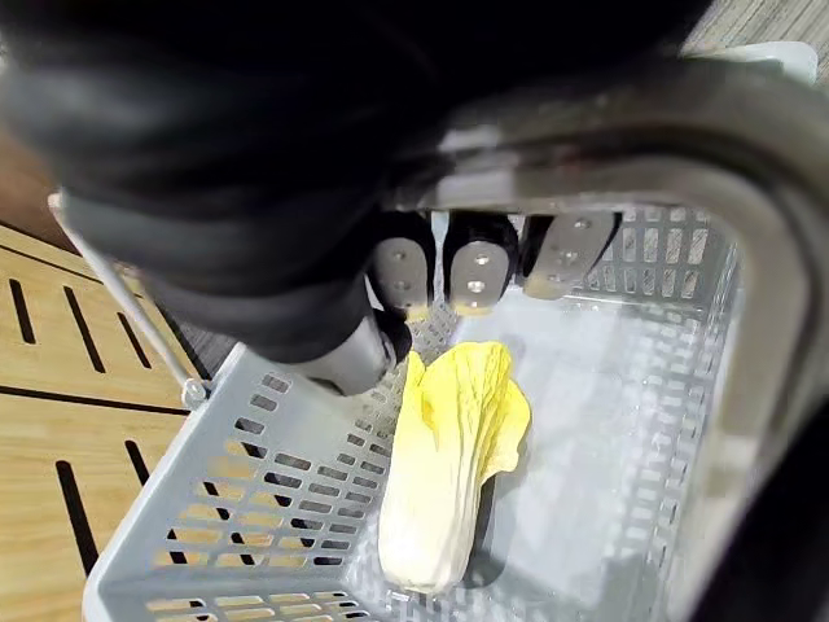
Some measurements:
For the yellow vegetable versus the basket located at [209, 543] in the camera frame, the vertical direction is up.
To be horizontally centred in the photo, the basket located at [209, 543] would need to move right.
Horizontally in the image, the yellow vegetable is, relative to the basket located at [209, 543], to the right.
